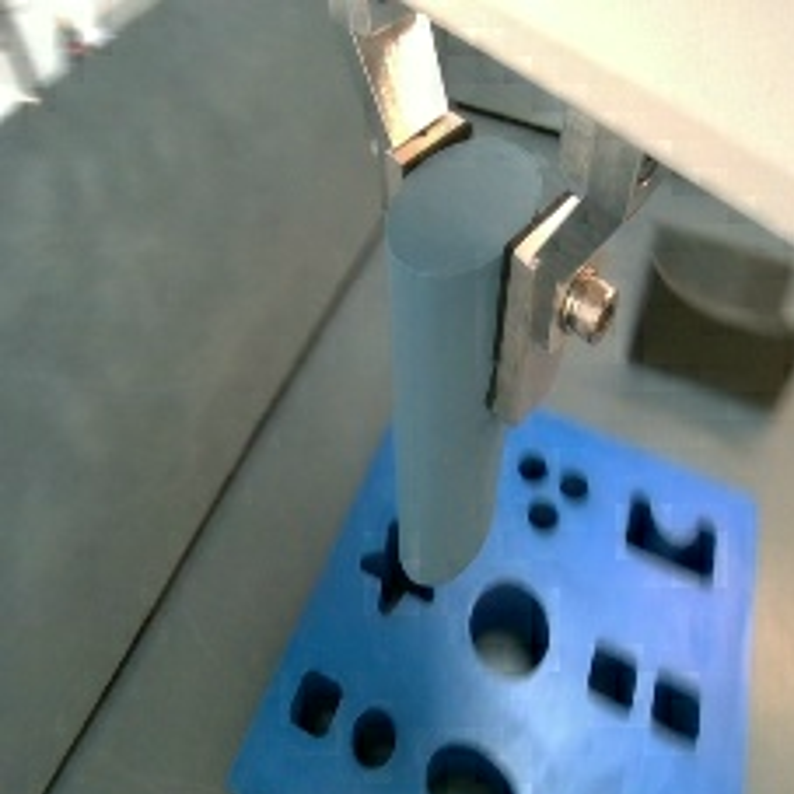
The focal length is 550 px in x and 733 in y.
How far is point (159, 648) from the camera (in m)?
0.342
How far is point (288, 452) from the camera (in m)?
0.413
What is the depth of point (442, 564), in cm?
18.0
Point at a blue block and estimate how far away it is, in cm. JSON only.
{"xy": [578, 687], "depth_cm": 28.1}
